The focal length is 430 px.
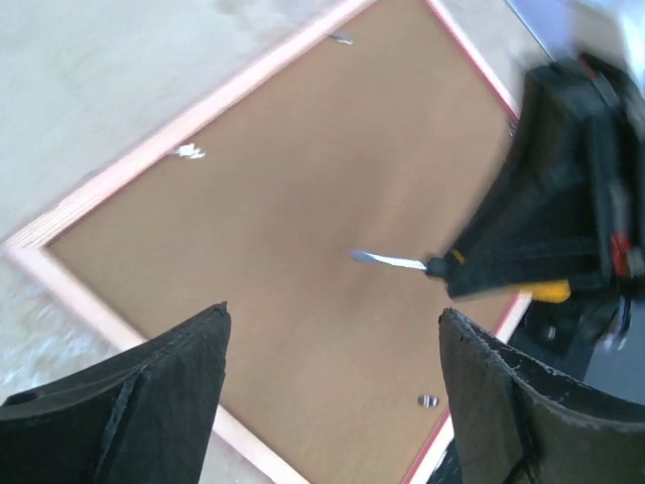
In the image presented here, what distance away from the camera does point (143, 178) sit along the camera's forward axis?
0.310 m

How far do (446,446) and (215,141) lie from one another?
1.034ft

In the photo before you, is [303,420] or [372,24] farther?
[372,24]

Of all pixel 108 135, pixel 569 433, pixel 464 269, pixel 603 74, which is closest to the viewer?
pixel 569 433

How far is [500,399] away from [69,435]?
0.245 ft

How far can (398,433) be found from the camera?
356mm

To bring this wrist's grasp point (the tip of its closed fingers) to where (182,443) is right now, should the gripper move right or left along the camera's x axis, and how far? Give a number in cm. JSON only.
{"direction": "left", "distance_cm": 3.8}

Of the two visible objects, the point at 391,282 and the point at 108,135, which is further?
the point at 391,282

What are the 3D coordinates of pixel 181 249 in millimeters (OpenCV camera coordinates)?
(-97, 5, 310)

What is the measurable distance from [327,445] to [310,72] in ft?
1.016

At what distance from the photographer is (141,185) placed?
309 millimetres

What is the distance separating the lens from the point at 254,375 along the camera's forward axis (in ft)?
1.052

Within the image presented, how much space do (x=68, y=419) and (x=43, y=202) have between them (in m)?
0.276

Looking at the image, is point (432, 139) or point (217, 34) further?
point (432, 139)

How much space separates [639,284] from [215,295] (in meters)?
0.258

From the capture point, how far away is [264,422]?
0.318m

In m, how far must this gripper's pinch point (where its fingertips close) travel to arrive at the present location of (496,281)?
0.119

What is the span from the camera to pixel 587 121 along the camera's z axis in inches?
6.36

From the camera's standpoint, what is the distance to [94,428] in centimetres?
7.2

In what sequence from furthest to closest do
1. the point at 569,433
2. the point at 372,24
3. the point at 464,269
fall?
the point at 372,24 > the point at 464,269 > the point at 569,433

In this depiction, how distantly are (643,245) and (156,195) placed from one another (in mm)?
292

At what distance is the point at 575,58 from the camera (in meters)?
0.176

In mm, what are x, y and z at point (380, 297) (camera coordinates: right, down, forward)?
(51, 48, 371)

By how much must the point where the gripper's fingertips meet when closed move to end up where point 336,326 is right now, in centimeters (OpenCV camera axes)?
(0.7, 4.2, 20.1)

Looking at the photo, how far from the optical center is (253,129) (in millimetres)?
348

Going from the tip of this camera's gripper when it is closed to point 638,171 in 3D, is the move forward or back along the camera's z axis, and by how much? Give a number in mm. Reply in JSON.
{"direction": "forward", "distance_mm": 20}

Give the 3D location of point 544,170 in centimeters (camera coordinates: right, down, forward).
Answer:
(9.7, -3.1, 18.1)
